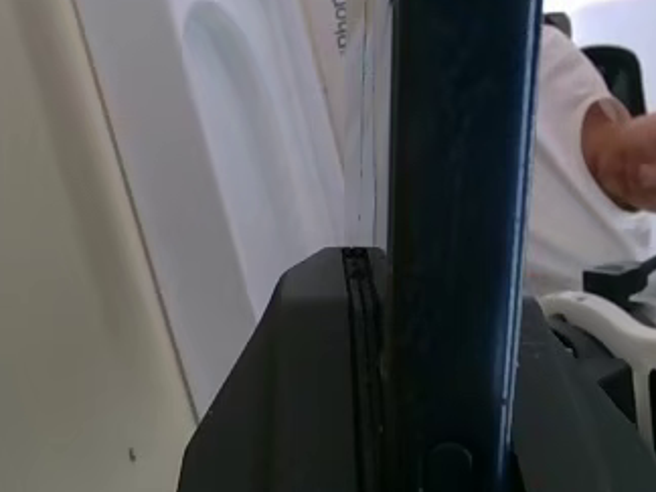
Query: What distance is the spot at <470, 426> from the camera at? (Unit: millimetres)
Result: 61mm
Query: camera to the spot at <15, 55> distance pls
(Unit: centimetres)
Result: 18.3cm
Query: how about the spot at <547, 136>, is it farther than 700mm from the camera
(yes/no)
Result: Yes
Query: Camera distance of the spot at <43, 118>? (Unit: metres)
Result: 0.190m
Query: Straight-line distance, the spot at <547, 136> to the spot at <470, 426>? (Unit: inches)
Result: 40.0in
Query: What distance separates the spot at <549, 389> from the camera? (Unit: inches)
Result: 2.9in
